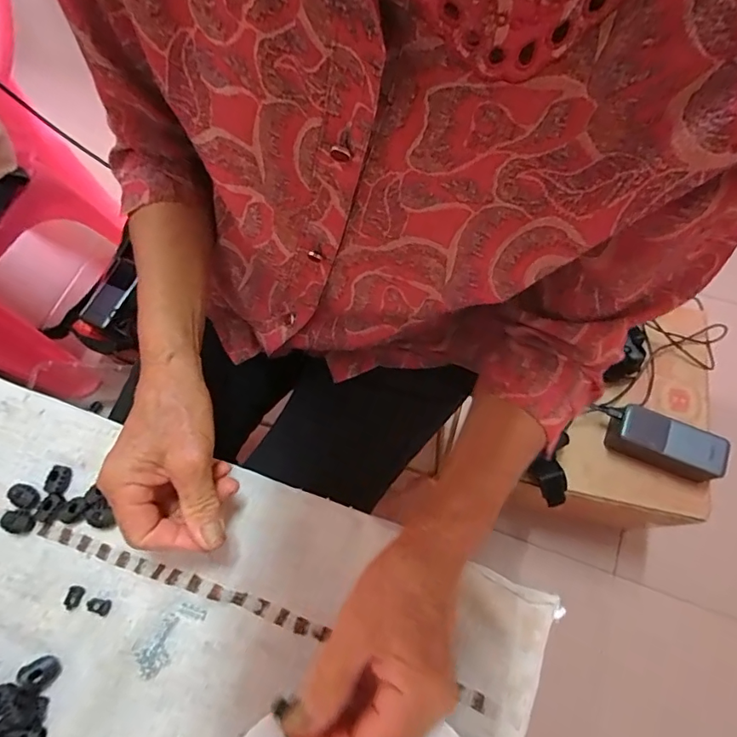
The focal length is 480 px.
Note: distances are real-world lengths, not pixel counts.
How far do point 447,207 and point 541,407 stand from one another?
155 millimetres

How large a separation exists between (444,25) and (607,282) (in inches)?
7.36

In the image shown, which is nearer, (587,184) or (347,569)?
(587,184)

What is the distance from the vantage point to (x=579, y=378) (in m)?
0.351

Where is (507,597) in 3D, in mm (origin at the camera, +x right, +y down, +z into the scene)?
(102, 168, 349)

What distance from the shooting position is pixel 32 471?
379 millimetres

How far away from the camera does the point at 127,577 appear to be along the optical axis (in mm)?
357

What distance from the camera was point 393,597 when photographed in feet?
0.831

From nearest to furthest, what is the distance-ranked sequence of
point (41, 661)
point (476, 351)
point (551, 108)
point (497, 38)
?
point (497, 38)
point (551, 108)
point (41, 661)
point (476, 351)

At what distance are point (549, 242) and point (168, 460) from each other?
0.855 feet

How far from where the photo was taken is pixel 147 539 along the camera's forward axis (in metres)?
0.301

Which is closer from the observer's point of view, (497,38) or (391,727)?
(497,38)

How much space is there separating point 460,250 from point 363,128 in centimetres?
9.5

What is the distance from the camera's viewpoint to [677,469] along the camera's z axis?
2.126 ft

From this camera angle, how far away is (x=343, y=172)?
0.270 m

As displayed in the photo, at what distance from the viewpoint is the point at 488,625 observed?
34.2 cm

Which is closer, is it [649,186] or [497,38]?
[497,38]

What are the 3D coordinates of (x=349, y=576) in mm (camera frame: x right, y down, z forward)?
(-14, 153, 350)

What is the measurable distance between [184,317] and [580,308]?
279mm

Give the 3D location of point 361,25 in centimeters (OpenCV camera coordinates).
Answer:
(-0.3, -14.2, 19.7)

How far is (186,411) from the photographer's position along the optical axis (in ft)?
1.018

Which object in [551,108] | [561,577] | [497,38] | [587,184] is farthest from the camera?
[561,577]

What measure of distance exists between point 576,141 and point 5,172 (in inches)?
32.58
